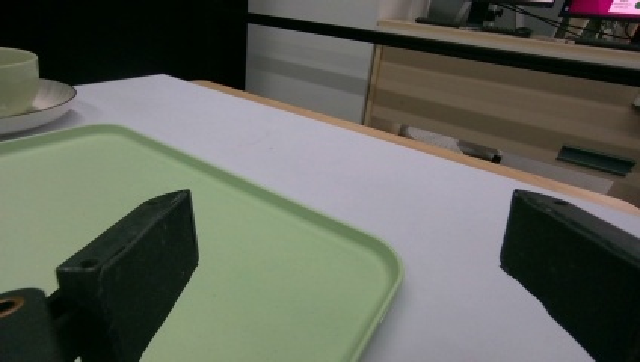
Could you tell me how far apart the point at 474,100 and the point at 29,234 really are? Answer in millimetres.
Around 1357 mm
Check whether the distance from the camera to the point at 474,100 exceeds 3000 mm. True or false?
False
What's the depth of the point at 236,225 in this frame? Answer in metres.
Around 0.254 m
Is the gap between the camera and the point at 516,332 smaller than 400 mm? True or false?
True
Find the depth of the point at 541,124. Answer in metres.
Around 1.173 m
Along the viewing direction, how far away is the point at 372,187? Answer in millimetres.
Around 333 mm
